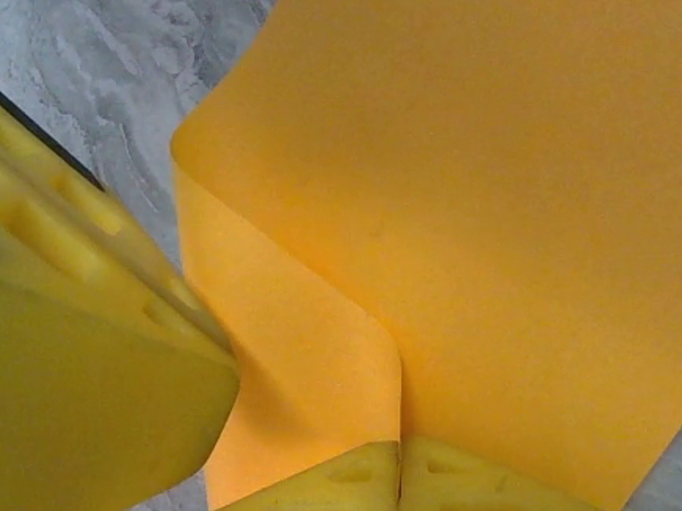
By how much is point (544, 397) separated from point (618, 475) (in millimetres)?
14

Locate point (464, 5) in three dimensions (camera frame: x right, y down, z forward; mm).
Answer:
(20, -41, 97)

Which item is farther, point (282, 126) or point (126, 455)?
point (282, 126)

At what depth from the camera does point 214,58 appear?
127 millimetres

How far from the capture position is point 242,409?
0.357ft

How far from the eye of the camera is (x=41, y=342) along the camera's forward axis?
0.053 m

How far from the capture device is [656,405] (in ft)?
0.256

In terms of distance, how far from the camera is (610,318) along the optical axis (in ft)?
0.267

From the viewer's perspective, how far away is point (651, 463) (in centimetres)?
7.8

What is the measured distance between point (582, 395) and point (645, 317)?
14 millimetres

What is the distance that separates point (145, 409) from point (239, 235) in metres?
0.053

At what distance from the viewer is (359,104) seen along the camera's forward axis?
106 mm

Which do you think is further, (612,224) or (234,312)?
(234,312)

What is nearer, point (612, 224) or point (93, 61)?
point (612, 224)

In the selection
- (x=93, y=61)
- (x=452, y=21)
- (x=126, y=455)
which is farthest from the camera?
(x=93, y=61)

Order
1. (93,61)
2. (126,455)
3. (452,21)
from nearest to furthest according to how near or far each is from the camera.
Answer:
1. (126,455)
2. (452,21)
3. (93,61)

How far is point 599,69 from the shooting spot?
8.5 centimetres

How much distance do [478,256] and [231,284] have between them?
0.152 ft

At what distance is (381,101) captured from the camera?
104mm

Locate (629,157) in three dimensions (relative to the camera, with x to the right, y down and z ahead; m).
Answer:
(0.040, -0.014, 0.082)

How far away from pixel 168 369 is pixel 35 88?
122 mm

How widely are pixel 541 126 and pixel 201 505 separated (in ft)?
0.305

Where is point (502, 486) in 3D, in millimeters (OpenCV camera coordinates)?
(20, 28, 73)
